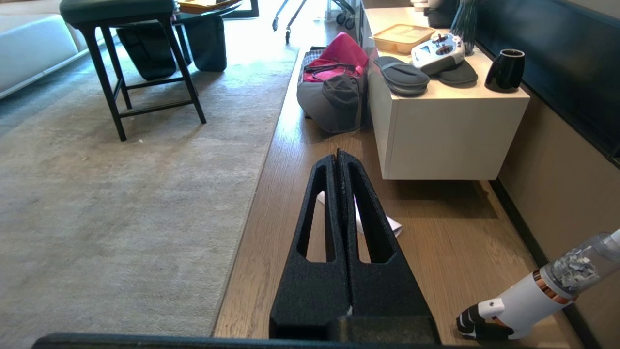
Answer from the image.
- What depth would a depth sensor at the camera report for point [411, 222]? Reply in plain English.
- Depth: 1.05 m.
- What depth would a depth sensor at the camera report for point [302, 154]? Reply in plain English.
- Depth: 1.38 m.
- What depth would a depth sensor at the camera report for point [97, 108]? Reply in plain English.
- Depth: 1.82 m.
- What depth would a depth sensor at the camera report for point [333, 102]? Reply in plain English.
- Depth: 1.41 m.
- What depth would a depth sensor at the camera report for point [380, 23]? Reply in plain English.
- Depth: 1.51 m.
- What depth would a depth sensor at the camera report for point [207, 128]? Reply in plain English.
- Depth: 1.59 m.
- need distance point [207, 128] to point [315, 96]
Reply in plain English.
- About 0.58 m.
